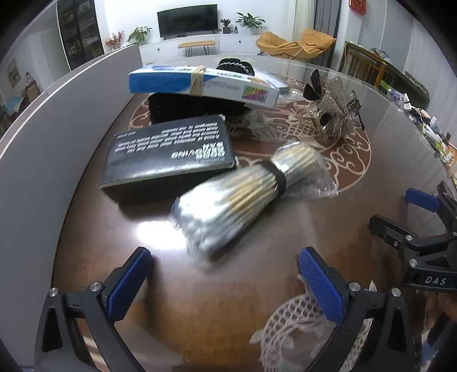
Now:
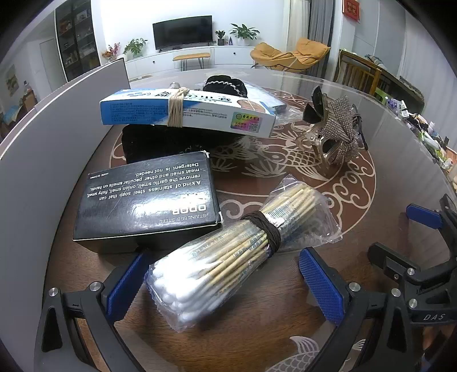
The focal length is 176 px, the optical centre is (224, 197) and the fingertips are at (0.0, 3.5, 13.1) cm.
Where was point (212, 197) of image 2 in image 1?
[229, 146]
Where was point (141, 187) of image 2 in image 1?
[167, 141]
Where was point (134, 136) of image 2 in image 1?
[157, 103]
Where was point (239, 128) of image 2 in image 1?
[249, 98]
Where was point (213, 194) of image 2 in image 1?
[230, 145]
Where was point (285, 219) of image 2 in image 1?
[290, 167]
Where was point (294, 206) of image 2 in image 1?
[298, 158]
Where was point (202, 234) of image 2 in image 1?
[221, 173]
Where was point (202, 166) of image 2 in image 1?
[220, 125]
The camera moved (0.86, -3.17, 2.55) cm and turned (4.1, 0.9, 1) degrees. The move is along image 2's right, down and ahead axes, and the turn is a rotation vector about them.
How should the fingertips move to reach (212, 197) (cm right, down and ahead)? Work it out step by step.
Same point in image 1: (229, 146)
Lens distortion: small
Corrected for the turn = (229, 146) rotated by (-4.1, -0.9, -1) degrees = (225, 159)
Shift in y = 159 - 197 = -38 px
Pixels from centre = 159 - 197 = -38 px
Depth = (focal length × move down - pixels from centre × move ahead) / shift = (176 × (-3.17) - (-38) × 2.55) / (-38) = (-557.92 - (-96.9)) / (-38) = -461.02 / (-38) = 12.1 cm
Right of the camera = (x - centre x) × depth / focal length = (212 - 224) × 12.1 / 176 = -0.8 cm
Down from the camera = (y - centre y) × depth / focal length = (197 - 197) × 12.1 / 176 = 0.0 cm
Offset = (right, down, depth) - fingertips = (-0.8, 0.0, 12.1) - (0.0, 3.5, 13.1) = (-0.8, -3.5, -1.0) cm
Would the fingertips close on that exact spot? no
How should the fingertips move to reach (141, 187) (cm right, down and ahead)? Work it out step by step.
Same point in image 1: (167, 141)
Lens distortion: too large to triangulate
Depth ≈ 12.1 cm
Right of the camera ≈ -6.1 cm
Down from the camera ≈ -0.7 cm
Offset = (right, down, depth) - fingertips = (-6.1, -0.7, 12.1) - (0.0, 3.5, 13.1) = (-6.1, -4.2, -1.0) cm
Would the fingertips close on that exact spot? no
